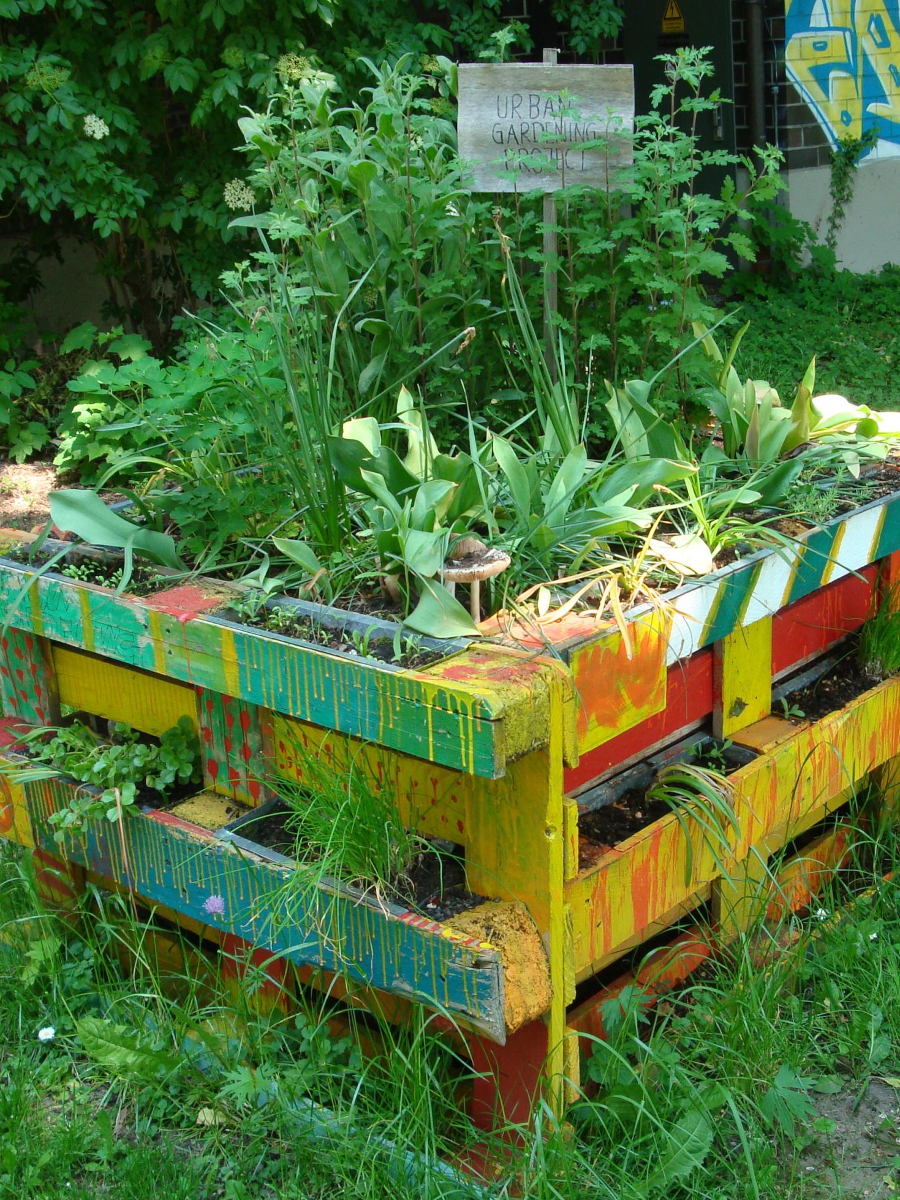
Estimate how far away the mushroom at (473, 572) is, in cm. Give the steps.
Opposite edges: (509, 554), (474, 623)
Physical size ≈ 11.7 cm
Apparent size = √((509 - 474)² + (623 - 554)²) = 77 px
Focal length ≈ 1490 px
Depth = focal length · physical size / apparent size = 1490 · 11.7 / 77 = 226.4 cm
